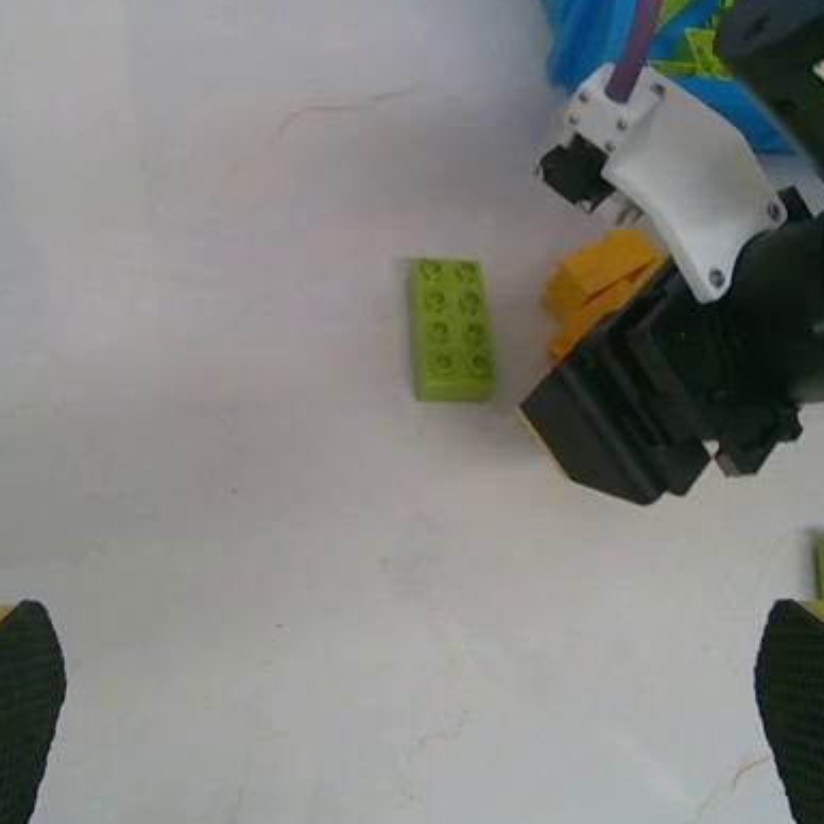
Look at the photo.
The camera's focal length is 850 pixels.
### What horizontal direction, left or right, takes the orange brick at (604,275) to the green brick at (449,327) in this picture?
left

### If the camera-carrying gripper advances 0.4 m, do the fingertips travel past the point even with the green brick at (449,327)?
yes

